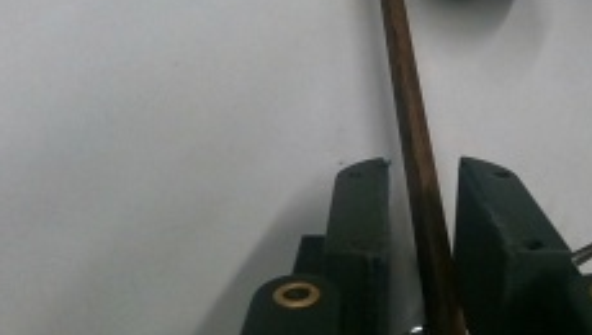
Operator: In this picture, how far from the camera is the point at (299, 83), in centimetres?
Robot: 13.0 centimetres
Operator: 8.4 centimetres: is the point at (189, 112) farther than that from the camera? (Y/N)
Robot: Y
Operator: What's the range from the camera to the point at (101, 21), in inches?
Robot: 5.3 inches
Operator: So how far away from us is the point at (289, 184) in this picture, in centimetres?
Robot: 11.7 centimetres
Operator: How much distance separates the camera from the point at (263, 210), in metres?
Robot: 0.114 metres
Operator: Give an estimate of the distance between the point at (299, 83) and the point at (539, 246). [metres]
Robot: 0.075 metres
